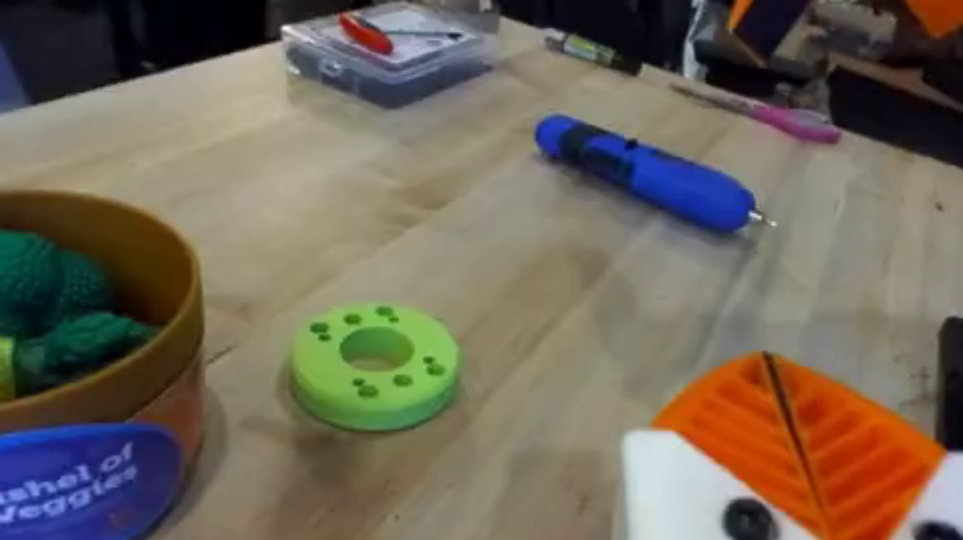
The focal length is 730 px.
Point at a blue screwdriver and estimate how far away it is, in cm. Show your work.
Location: (641, 172)
Edges: (640, 198), (659, 149)
Size in the image = √((659 − 640)² + (198 − 149)²) = 53 px
Physical size ≈ 4.4 cm
Depth = focal length × physical size / size in the image = 730 × 4.4 / 53 = 60.6 cm
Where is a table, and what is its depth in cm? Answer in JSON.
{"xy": [492, 283], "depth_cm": 49.8}
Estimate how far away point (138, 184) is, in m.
0.509
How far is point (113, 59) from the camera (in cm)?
245.3
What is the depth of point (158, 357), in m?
0.256
